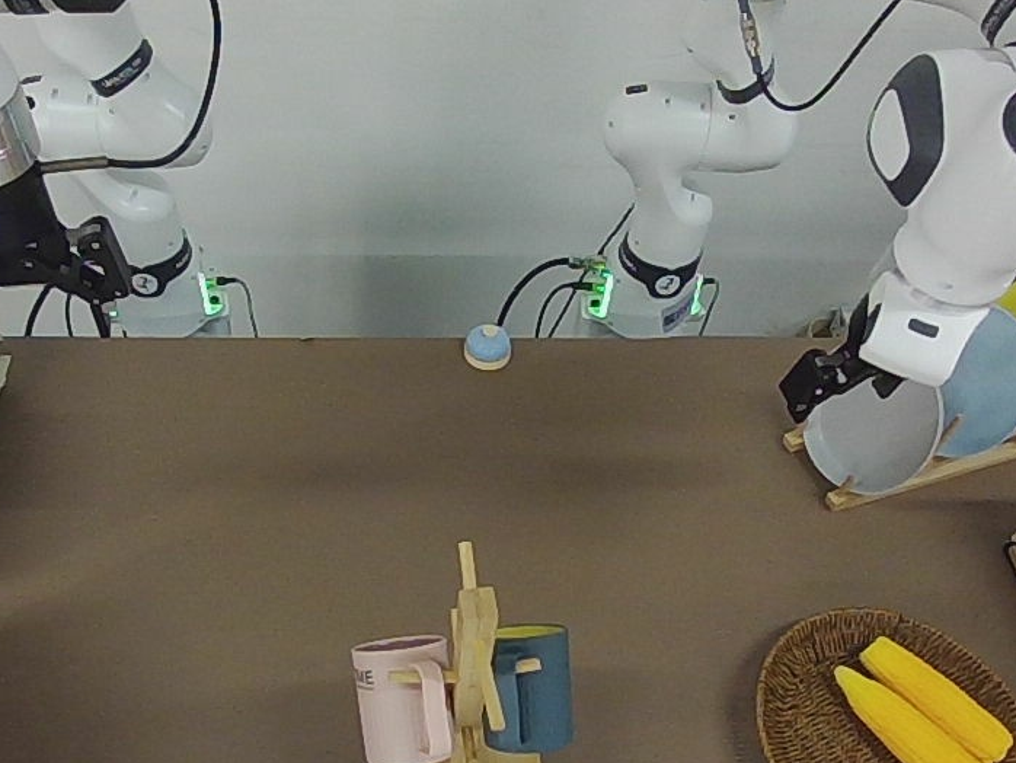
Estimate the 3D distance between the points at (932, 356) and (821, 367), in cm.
11.1
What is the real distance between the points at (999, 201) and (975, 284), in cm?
8.0
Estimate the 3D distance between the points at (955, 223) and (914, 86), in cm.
10.9
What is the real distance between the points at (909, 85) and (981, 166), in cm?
10.1
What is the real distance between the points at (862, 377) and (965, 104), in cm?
24.8
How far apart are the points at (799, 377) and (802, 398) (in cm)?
2.0
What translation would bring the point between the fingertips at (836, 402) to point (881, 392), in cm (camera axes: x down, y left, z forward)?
-1.0, -4.4, -0.2
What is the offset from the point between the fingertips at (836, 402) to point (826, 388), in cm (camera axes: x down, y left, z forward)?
-0.6, 3.9, -6.4
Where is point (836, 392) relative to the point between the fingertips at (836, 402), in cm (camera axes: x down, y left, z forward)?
-0.2, 3.3, -7.0
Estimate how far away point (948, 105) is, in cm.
62.0
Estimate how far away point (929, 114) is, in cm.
62.6
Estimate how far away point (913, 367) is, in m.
0.68
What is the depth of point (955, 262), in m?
0.63
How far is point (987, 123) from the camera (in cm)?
57.9
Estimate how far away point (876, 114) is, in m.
0.68
